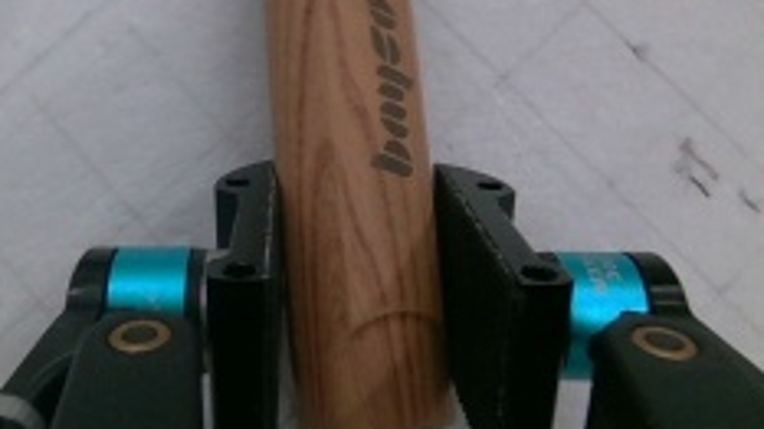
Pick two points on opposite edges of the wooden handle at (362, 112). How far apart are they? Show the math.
Actual size ~ 1.9 cm
Endpoints: (276, 120), (422, 107)
Size in pixels = sqrt((422 - 276)**2 + (120 - 107)**2) = 147 px
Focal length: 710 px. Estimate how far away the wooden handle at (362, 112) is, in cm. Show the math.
Depth = focal length * actual size / size in pixels = 710 * 1.9 / 147 = 9.2 cm
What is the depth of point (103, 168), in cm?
11.5
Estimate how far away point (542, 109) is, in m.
0.116
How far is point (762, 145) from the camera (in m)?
0.115
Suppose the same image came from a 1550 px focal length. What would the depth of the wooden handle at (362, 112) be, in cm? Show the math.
Depth = focal length * actual size / size in pixels = 1550 * 1.9 / 147 = 20.0 cm
